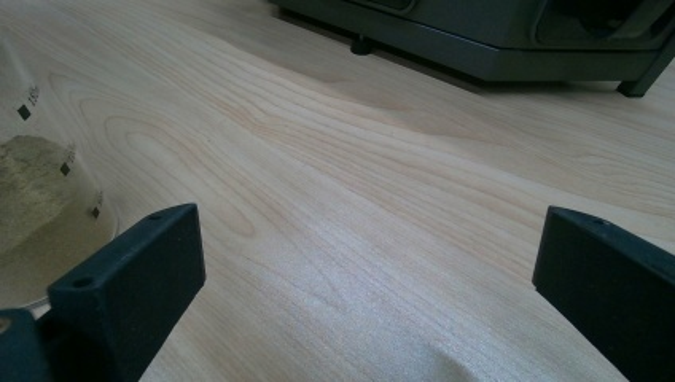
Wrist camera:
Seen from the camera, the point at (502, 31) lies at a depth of 213 millimeters.
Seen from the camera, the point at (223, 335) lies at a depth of 127 millimeters.
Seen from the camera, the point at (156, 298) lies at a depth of 71 millimeters.
